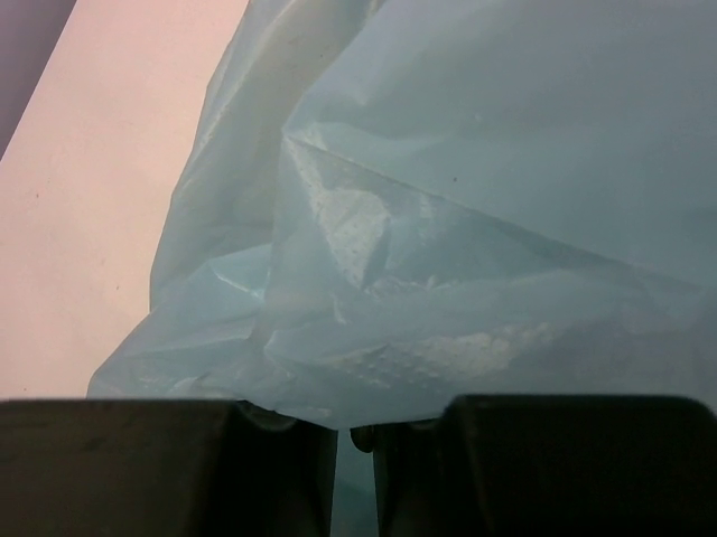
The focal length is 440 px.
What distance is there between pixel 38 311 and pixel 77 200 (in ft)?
0.277

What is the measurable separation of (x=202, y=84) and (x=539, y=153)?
208 mm

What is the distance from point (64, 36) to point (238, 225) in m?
0.265

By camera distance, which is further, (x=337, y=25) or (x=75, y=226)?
(x=75, y=226)

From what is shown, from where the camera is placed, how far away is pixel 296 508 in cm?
6.4

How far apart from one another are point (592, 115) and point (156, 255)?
0.241 metres

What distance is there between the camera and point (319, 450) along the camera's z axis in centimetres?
8.1

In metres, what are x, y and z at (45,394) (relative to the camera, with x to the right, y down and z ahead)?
(-0.208, 0.086, 0.294)

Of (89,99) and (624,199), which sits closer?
(624,199)

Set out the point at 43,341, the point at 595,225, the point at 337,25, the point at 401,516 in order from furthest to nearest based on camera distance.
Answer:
the point at 43,341 → the point at 337,25 → the point at 595,225 → the point at 401,516

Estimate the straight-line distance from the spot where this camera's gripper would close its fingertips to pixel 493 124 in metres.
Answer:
0.107

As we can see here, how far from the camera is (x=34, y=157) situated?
1.141ft

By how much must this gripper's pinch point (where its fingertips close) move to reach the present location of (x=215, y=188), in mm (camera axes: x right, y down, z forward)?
(-79, -65, 101)

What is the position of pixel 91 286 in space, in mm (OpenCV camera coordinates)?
(-175, 14, 291)

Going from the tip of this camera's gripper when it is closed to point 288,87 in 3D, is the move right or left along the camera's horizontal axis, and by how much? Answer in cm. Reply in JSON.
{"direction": "left", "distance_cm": 3.6}

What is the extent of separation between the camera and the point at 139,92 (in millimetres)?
301

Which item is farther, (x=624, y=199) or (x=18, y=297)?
(x=18, y=297)

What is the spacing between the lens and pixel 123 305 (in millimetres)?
275

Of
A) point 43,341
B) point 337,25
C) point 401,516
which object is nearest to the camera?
point 401,516

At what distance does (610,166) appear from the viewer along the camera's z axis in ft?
0.554

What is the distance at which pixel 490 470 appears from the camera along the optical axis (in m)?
0.030

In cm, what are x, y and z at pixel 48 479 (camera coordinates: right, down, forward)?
(-2.1, 1.5, 3.0)

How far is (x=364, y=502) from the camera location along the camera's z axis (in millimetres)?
187

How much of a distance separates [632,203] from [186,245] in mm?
221

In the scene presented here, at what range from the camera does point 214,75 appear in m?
0.270

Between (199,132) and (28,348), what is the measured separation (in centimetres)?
20.3

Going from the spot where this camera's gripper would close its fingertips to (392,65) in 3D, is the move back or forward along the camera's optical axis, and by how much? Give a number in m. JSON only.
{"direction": "forward", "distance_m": 0.057}
